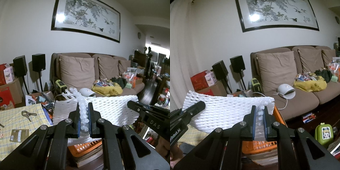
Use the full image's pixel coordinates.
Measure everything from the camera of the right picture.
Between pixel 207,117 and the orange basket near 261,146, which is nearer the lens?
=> Between pixel 207,117 and the orange basket near 261,146, the nearer to the camera turns out to be pixel 207,117.
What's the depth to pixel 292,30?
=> Pixel 292,30 has a depth from the camera of 107.9 cm.
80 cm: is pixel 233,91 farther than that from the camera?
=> yes
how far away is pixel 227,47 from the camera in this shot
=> Pixel 227,47 appears at a camera distance of 112.2 cm.
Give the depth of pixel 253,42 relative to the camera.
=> Pixel 253,42 has a depth from the camera of 113.9 cm.
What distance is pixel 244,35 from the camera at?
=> The depth of pixel 244,35 is 108.0 cm.
